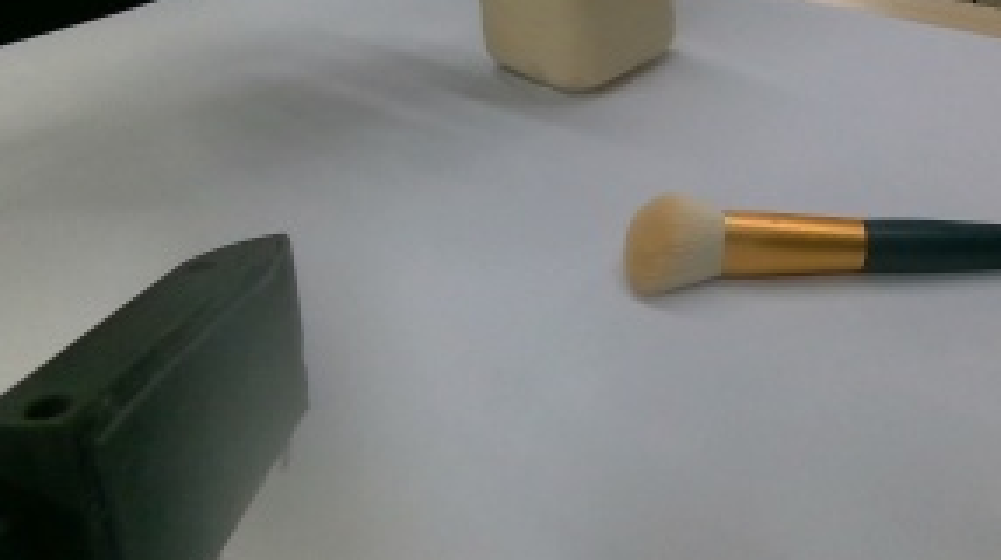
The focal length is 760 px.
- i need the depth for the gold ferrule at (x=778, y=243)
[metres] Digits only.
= 0.247
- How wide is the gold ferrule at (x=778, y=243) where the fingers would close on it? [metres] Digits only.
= 0.019
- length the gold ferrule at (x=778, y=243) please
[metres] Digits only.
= 0.045
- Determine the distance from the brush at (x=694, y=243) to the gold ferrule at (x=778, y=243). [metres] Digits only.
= 0.028
